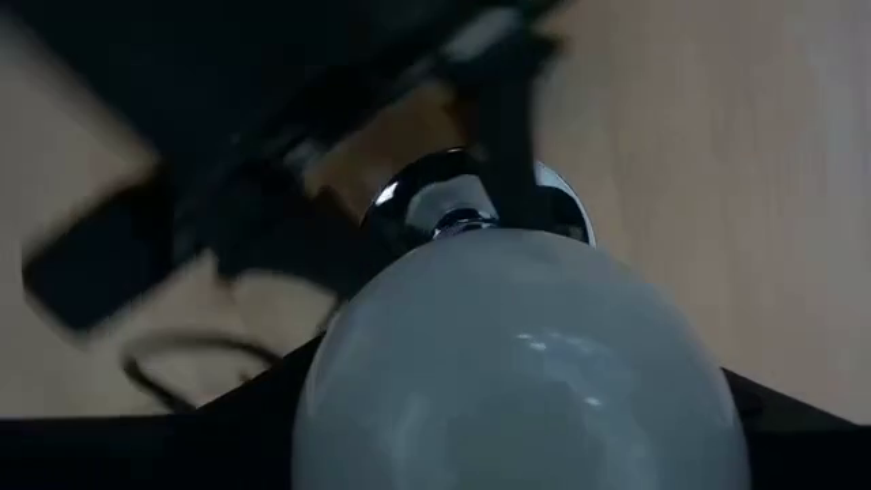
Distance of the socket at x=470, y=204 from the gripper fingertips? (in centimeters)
5.9

